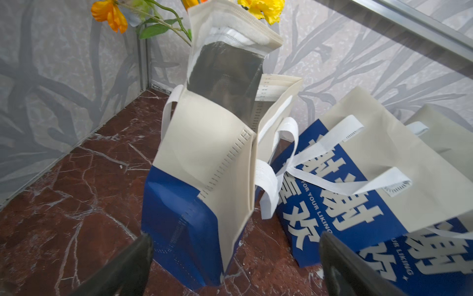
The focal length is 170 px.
> How far do I shift left or right to line up with the takeout bag near <427, 195>?
[A] 23 cm right [B] 23 cm left
A
> How much further along its pointing direction must the tool tip go to reach the level of the takeout bag near <427, 195>?
[A] 9 cm [B] 6 cm
A
